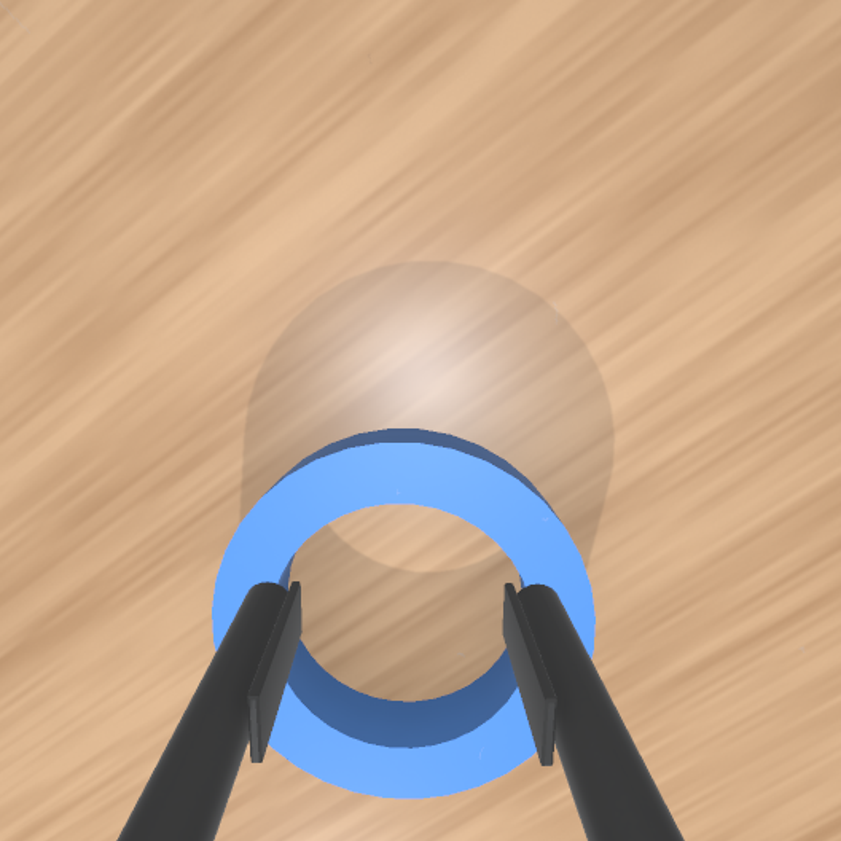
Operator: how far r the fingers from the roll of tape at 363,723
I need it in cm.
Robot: 10.4 cm.
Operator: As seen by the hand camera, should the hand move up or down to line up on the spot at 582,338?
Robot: Up.
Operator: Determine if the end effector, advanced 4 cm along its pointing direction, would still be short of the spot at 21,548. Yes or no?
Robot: Yes.
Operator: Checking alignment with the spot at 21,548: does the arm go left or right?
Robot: Left.
